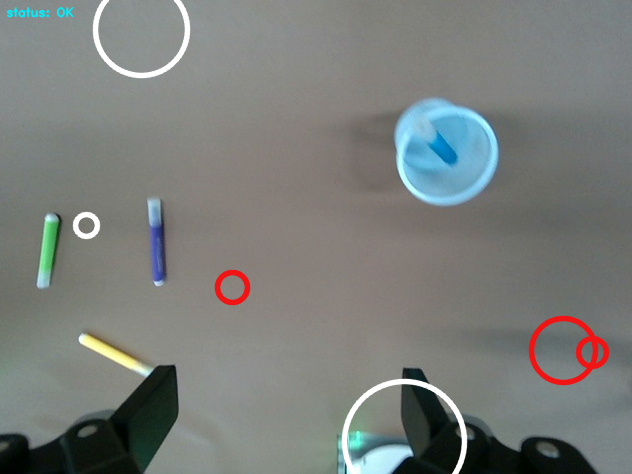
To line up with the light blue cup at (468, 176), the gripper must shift right.
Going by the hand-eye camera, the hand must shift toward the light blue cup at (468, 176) up.
